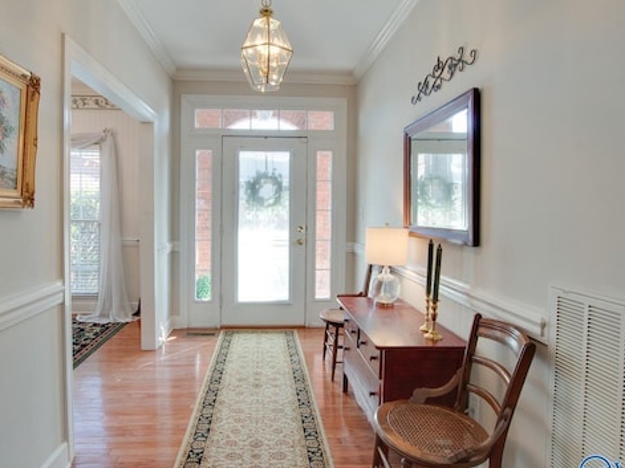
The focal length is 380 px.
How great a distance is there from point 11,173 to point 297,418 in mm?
2119

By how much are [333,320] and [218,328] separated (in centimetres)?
168

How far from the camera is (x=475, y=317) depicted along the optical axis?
5.79 feet

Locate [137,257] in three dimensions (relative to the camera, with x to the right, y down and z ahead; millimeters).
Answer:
(-2243, 300, 4745)

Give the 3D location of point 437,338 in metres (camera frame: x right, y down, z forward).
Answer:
(0.61, 0.52, 1.99)

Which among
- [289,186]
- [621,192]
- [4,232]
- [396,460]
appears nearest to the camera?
[621,192]

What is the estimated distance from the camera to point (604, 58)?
1230 mm

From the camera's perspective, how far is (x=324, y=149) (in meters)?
4.29

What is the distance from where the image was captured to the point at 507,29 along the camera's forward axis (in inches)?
66.4

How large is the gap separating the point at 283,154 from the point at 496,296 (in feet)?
9.60

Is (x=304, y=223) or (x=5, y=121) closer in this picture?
(x=5, y=121)

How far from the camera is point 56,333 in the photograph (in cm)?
187

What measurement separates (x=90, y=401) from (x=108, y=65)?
2.31m

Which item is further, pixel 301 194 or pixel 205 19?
pixel 301 194

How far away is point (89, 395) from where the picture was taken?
272cm

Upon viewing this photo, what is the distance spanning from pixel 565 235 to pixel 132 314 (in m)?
4.60

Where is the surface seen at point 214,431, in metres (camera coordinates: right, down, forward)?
(-0.60, 1.19, 2.34)

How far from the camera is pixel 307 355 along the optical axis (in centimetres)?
359

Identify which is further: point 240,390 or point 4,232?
point 240,390

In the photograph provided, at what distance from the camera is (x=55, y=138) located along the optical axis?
70.7 inches

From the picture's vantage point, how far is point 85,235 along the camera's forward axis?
4.60m

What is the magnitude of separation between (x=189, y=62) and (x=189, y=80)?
26cm

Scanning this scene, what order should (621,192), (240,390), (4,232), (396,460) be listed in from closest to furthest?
(621,192), (4,232), (396,460), (240,390)
